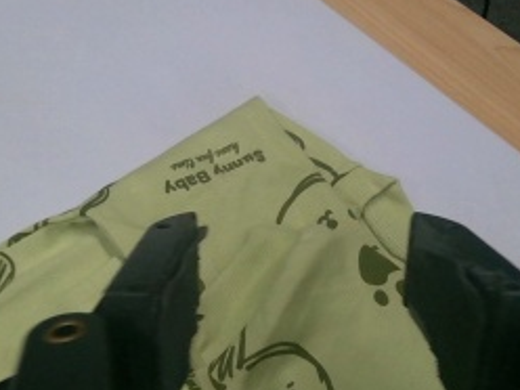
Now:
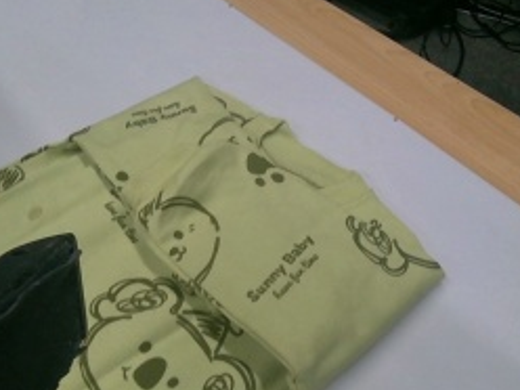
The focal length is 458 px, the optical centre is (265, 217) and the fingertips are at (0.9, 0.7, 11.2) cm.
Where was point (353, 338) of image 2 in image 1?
out of view
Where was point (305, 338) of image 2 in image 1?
out of view
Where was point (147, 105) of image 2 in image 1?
[192, 150]
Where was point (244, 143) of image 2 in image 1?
[345, 222]
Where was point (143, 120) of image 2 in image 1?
[189, 177]
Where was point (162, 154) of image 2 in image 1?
[230, 248]
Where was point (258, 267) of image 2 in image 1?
out of view
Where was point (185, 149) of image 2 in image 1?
[265, 242]
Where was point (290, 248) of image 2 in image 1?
out of view
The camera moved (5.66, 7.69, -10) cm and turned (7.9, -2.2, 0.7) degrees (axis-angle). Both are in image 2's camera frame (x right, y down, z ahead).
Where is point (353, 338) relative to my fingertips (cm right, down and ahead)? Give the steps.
In image 1: out of view, so can't triangulate
Depth by eye ≈ 22.6 cm
Right of the camera = (x − centre x) × depth / focal length = (353 − 265) × 22.6 / 458 = 4.3 cm
Down from the camera = (y − centre y) × depth / focal length = (338 − 217) × 22.6 / 458 = 6.0 cm
From the fingertips = (right, down, depth) − fingertips = (4.3, 6.0, 22.6) − (0.9, 0.7, 11.2) = (3.4, 5.3, 11.4) cm
Would the fingertips close on that exact spot? no
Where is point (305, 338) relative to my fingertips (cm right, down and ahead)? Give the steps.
In image 1: out of view, so can't triangulate
Depth by eye ≈ 21.3 cm
Right of the camera = (x − centre x) × depth / focal length = (305 − 265) × 21.3 / 458 = 1.9 cm
Down from the camera = (y − centre y) × depth / focal length = (338 − 217) × 21.3 / 458 = 5.6 cm
From the fingertips = (right, down, depth) − fingertips = (1.9, 5.6, 21.3) − (0.9, 0.7, 11.2) = (1.0, 4.9, 10.1) cm
Would the fingertips close on that exact spot? no
